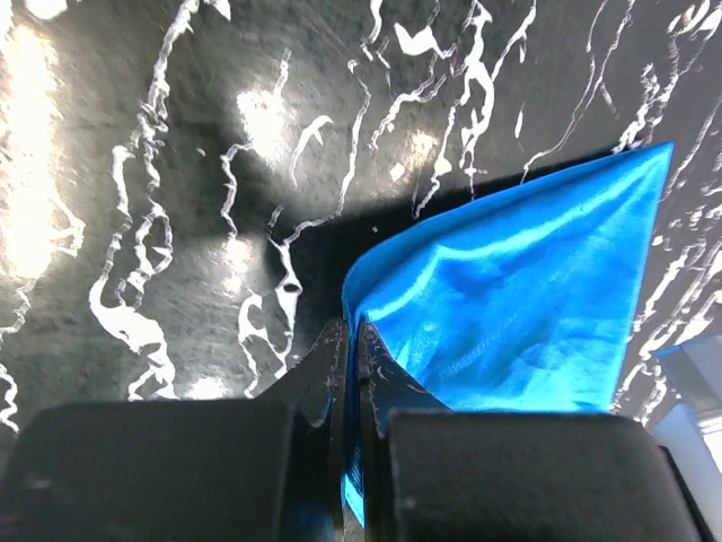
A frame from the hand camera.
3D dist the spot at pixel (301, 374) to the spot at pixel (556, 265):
18.2 centimeters.
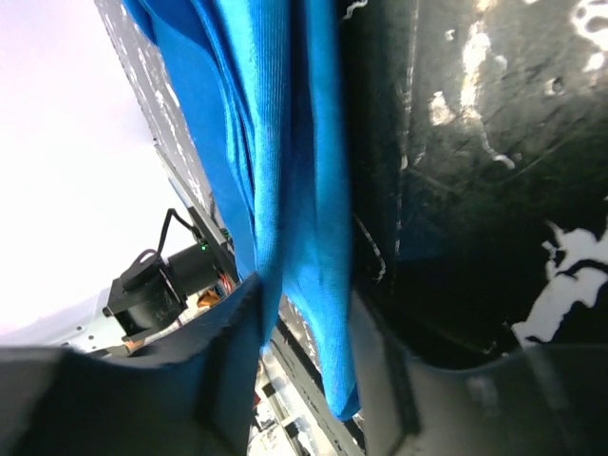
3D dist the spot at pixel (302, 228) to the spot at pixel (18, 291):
82.7 centimeters.
